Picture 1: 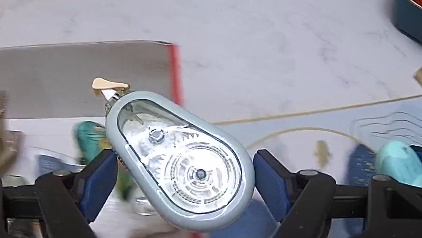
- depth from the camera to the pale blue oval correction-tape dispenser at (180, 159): 6 in.
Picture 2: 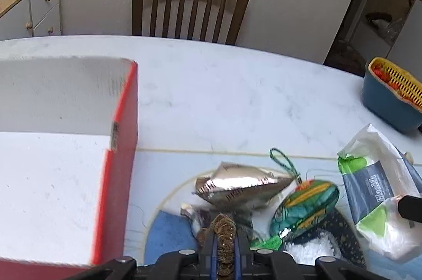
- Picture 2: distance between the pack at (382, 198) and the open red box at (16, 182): 15 in.
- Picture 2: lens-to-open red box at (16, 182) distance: 10 in.
